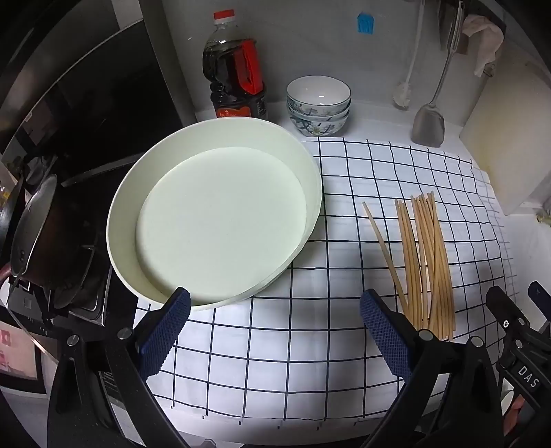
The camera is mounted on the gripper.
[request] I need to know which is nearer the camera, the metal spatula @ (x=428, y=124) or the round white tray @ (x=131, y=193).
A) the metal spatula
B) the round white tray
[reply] B
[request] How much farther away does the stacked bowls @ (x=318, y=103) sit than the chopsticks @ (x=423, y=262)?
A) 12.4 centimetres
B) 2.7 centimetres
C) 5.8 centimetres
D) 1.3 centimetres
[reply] C
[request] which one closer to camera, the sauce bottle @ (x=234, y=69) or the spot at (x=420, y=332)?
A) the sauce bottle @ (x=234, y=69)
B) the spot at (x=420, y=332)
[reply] B
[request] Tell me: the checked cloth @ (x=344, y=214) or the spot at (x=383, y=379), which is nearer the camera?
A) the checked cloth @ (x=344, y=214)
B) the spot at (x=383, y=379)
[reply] B
